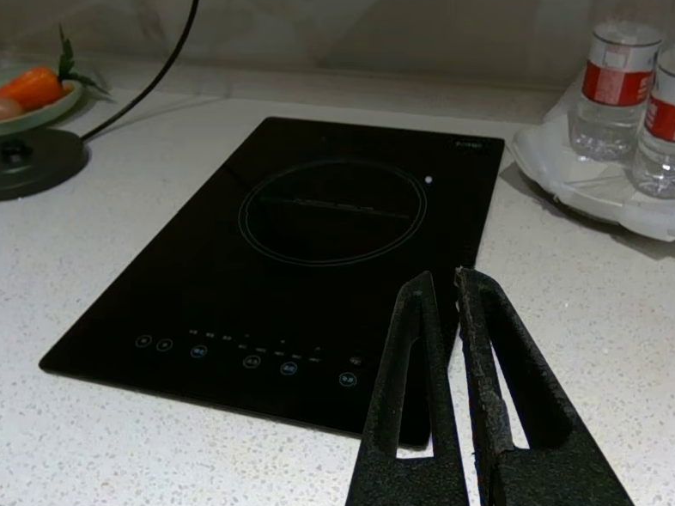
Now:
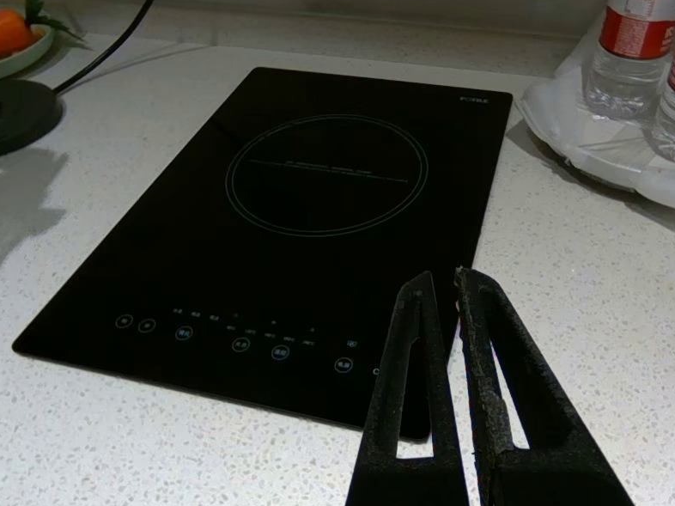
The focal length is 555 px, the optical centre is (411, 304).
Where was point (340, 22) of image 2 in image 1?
[346, 77]
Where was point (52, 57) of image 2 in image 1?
[80, 109]
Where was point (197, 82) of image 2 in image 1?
[213, 130]
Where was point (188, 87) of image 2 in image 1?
[205, 134]
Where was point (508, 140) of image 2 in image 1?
[501, 180]
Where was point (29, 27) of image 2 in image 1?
[61, 82]
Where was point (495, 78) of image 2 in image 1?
[488, 125]
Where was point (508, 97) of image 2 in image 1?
[501, 142]
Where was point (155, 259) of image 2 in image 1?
[172, 286]
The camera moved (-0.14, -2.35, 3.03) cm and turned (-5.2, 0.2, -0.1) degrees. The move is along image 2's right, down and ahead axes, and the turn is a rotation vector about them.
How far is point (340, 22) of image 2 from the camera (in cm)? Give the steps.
Match in image 1: (346, 77)
Lens distortion: small
With the camera's turn undone = (346, 77) rotated by (5.2, -0.2, 0.1) degrees = (342, 16)
Parallax in y = 16 - 22 = -6 px, too small to triangulate
Depth ~ 65.7 cm
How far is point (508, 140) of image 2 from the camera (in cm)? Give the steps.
Match in image 1: (501, 180)
Lens distortion: small
With the camera's turn undone = (501, 180) rotated by (5.2, -0.2, 0.1) degrees = (501, 126)
Parallax in y = 126 - 140 = -14 px
Pixels from centre = 126 - 304 = -178 px
Depth = (focal length * move down - pixels from centre * move ahead) / parallax = (555 * (-2.35) - (-178) * 3.03) / (-14) = (-1304.25 - (-539.34)) / (-14) = -764.91 / (-14) = 54.6 cm
